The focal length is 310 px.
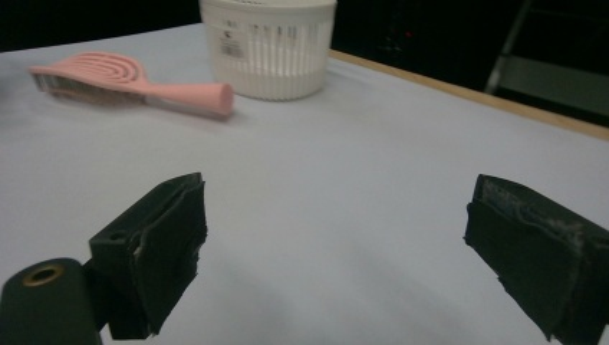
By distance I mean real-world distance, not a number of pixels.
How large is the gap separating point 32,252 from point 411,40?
2.043 metres

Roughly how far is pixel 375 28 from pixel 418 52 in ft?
1.246

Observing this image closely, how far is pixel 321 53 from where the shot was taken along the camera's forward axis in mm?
352

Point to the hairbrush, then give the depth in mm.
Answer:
[135, 82], 325 mm

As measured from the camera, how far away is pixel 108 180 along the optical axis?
0.780 feet

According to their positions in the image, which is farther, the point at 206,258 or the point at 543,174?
the point at 543,174

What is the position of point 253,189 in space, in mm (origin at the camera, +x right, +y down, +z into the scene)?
(-38, 13, 238)

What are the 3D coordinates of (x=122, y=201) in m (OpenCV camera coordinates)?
(-0.128, 0.021, 0.220)

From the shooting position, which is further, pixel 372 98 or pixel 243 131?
pixel 372 98

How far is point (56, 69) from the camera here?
1.063 ft

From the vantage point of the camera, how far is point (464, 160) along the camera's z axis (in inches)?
11.15

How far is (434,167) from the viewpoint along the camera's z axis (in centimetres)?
27.3

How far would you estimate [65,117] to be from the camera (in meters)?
0.311

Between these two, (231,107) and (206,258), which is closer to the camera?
(206,258)

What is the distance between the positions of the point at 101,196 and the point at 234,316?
0.140m

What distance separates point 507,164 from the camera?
0.921ft

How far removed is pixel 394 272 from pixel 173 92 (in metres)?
0.262

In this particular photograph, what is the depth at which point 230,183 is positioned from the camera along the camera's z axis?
0.242 m
